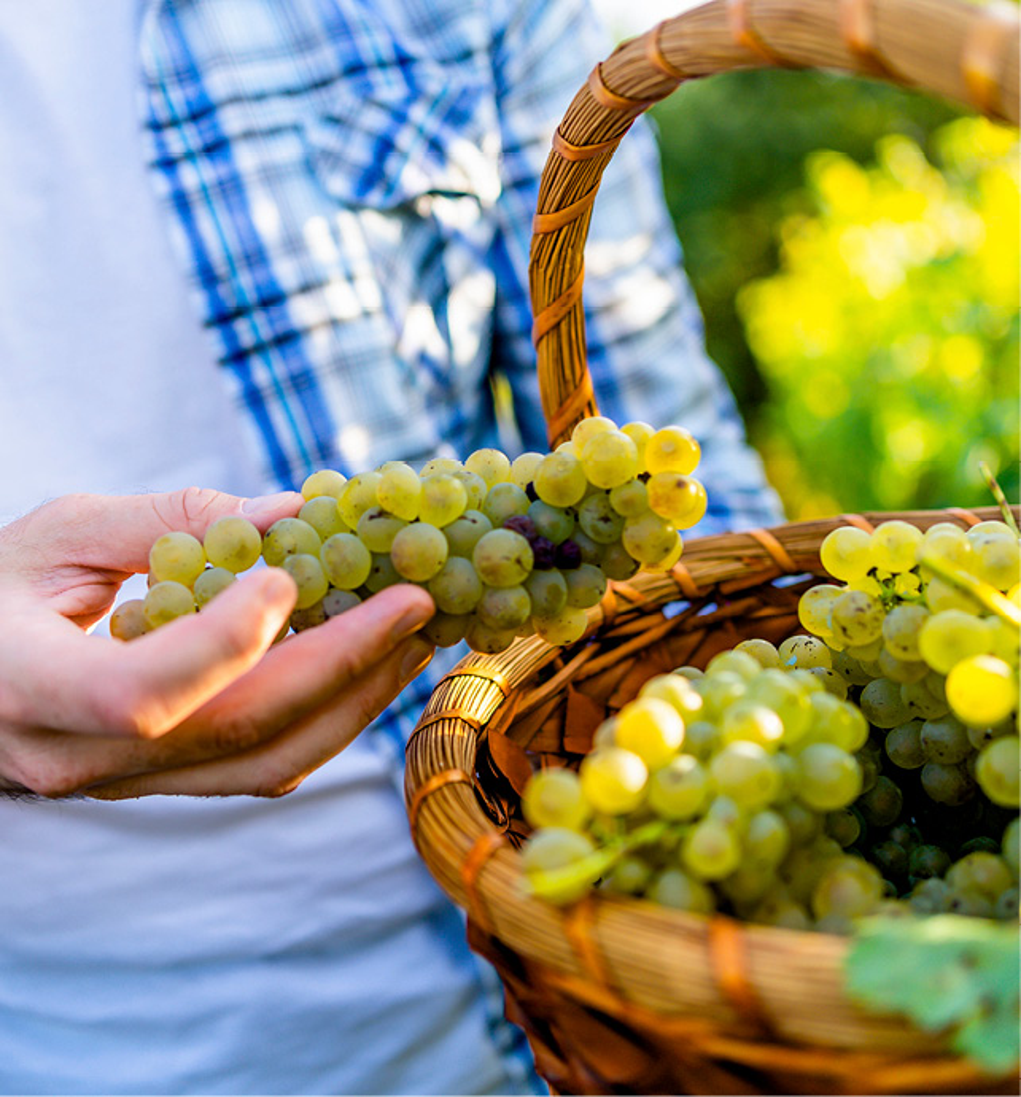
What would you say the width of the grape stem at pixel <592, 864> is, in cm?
0.5 centimetres
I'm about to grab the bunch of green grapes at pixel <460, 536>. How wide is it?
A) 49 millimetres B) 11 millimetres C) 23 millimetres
A
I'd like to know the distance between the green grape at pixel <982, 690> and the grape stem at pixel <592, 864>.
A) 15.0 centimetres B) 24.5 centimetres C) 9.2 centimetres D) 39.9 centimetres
C
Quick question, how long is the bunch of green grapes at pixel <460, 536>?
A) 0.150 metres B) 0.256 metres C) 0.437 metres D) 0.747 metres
A
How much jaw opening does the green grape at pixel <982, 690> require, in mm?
15 millimetres
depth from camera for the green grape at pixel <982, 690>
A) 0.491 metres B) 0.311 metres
B
